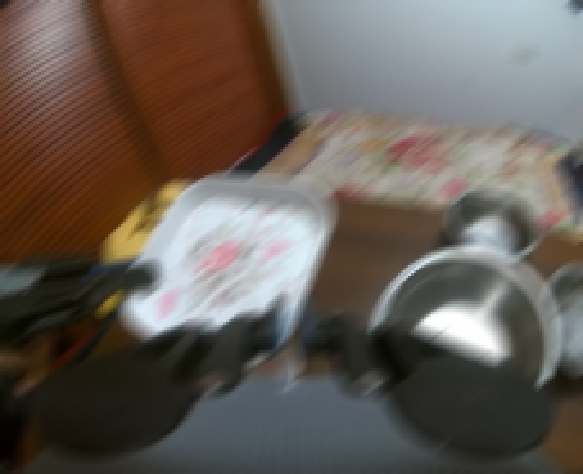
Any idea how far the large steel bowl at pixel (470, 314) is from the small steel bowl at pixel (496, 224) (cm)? 14.6 centimetres
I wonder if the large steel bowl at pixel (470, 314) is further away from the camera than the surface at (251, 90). Nope
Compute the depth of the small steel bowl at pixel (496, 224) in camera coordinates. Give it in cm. 28.3 centimetres
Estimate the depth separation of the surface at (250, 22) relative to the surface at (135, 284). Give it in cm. 75.5 centimetres
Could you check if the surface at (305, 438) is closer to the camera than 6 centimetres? Yep
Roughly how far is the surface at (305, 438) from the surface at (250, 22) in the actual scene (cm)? 137.5 centimetres
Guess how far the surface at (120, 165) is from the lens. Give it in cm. 70.0 centimetres
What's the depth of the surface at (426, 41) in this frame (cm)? 126.3 centimetres
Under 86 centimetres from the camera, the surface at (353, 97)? Nope
